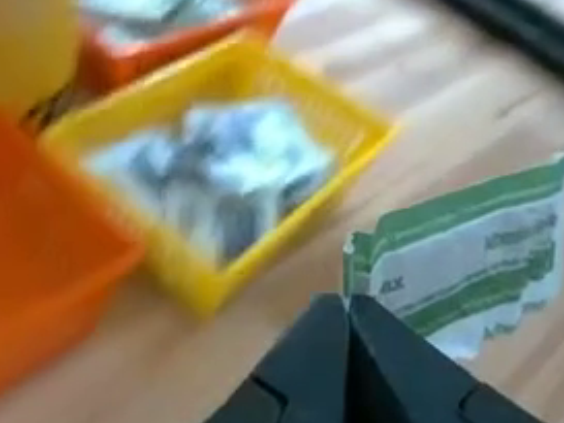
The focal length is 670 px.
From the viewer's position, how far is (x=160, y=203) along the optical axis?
325 mm

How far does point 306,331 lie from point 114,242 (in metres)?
0.200

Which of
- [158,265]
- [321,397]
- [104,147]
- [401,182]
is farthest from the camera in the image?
[401,182]

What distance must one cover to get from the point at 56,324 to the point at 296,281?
13.4cm

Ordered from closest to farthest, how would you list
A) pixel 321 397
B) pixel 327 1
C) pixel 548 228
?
pixel 321 397
pixel 548 228
pixel 327 1

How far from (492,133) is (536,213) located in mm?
388

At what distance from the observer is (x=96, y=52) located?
0.375 meters

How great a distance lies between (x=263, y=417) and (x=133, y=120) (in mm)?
298

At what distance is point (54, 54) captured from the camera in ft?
1.066

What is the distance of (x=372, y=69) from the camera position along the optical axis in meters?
0.525

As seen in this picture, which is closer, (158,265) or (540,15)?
(158,265)

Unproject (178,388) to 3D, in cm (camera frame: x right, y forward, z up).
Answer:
(-4.6, 29.6, -7.9)

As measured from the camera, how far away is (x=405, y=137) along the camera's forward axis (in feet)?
1.541

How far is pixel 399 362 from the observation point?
81 millimetres

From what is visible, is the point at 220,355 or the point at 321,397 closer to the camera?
the point at 321,397

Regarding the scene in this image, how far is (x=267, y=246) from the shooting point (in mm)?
290

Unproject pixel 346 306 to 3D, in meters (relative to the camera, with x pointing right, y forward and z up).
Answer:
(0.010, 0.102, -0.015)

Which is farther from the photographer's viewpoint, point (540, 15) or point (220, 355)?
point (540, 15)

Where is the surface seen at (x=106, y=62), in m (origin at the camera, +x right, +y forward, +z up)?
(-0.098, 0.373, 0.083)

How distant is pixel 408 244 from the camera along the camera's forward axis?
0.119 m

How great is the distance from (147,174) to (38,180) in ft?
0.173

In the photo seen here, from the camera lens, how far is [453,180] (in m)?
0.449

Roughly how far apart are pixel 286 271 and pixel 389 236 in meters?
0.245
